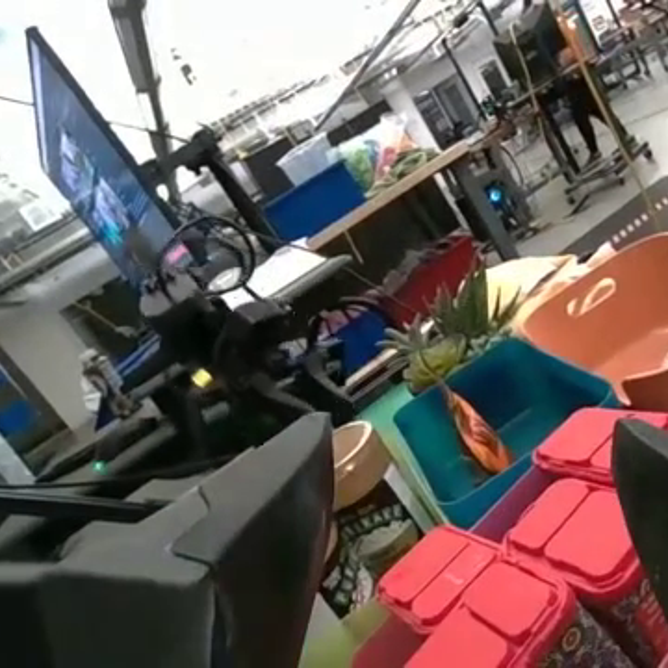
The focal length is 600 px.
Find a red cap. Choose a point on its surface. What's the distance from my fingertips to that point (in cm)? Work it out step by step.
Where the fingertips would meet: at (479, 441), depth ~ 10.9 cm
Red cap: at (425, 581), depth ~ 24.5 cm
Ahead = object depth - fingertip depth = 24.5 - 10.9 = 13.6 cm
Right of the fingertips ~ -0.9 cm
Down from the fingertips ~ 8.0 cm
Straight-line distance = sqrt(ahead**2 + right**2 + down**2) = sqrt(13.6**2 + (-0.9)**2 + 8.0**2) = 15.8 cm
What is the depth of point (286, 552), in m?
0.08
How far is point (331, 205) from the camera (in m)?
2.89
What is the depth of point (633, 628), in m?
0.21
